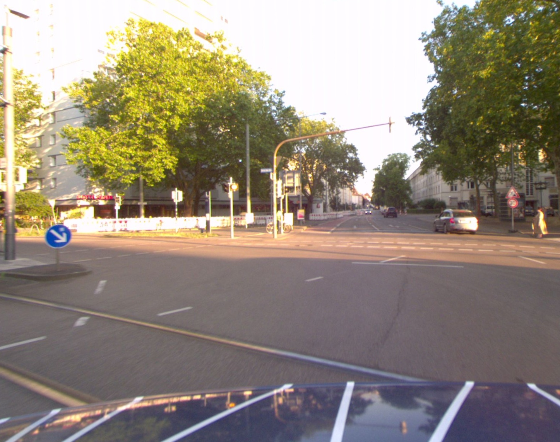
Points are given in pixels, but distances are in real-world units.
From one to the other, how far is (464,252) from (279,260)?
21.7 ft

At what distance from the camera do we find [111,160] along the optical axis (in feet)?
107

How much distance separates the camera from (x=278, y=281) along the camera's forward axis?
27.3ft

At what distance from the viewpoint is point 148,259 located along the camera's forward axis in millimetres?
13847

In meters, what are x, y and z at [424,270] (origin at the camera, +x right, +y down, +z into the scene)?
(3.83, 1.31, 8.70)

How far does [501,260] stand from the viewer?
9.77m

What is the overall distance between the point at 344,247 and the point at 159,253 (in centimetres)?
762

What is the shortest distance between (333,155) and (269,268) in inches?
1804

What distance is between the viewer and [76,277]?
9.90 meters

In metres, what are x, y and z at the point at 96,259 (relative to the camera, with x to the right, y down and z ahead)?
(-6.32, 1.35, 14.43)

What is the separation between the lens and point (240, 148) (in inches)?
1297

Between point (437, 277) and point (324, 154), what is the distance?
5056cm

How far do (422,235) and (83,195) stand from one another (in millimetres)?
39429

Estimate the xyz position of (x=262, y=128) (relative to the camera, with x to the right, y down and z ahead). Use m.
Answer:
(-1.42, -10.64, 40.95)

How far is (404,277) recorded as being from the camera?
26.0 feet

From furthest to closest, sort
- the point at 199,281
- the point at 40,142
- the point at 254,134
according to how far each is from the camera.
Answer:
the point at 40,142 > the point at 254,134 > the point at 199,281

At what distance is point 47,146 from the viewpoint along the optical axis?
5196 cm

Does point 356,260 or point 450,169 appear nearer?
point 356,260

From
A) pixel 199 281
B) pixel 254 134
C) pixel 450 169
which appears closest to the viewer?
pixel 199 281

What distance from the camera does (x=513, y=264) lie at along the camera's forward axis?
29.5 ft

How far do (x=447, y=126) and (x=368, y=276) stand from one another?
24.9 metres

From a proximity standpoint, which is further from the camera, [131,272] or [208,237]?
[208,237]

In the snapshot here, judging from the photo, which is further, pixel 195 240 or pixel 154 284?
pixel 195 240
